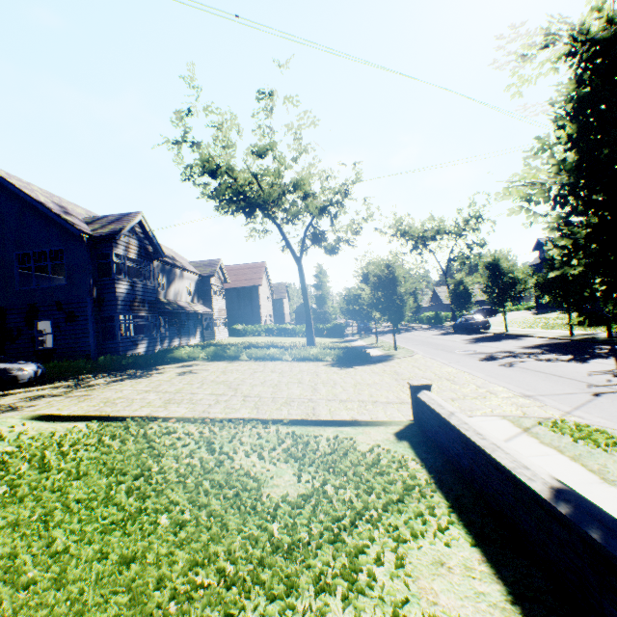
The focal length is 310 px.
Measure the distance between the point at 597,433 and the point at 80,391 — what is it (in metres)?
13.8

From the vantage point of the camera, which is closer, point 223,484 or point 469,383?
point 223,484

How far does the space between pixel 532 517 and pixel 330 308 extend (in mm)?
62502

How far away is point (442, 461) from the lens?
5.38 m

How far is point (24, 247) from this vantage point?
16.7 metres

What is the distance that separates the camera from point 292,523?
388cm

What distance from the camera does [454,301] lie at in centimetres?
3462

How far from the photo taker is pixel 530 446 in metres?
5.40

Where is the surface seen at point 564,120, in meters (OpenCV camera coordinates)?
(2.96, -2.17, 3.57)

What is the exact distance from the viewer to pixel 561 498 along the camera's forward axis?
2.84 meters

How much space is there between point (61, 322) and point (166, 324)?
822 centimetres

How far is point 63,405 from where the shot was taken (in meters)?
8.45

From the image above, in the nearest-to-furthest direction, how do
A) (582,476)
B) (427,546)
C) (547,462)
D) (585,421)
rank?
(427,546), (582,476), (547,462), (585,421)

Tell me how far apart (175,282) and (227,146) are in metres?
11.8

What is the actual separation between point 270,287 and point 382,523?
51539 mm

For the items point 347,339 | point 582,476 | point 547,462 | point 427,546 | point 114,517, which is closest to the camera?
point 427,546

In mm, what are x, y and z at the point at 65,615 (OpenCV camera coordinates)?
(-2138, 2696, 2709)

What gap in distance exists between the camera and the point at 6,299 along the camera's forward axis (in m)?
16.7

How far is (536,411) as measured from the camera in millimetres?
7273

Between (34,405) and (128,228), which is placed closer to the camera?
(34,405)

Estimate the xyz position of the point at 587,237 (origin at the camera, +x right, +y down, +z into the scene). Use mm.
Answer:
(3617, -918, 3998)

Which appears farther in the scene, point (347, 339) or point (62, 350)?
point (347, 339)

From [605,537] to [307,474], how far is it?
12.3 feet
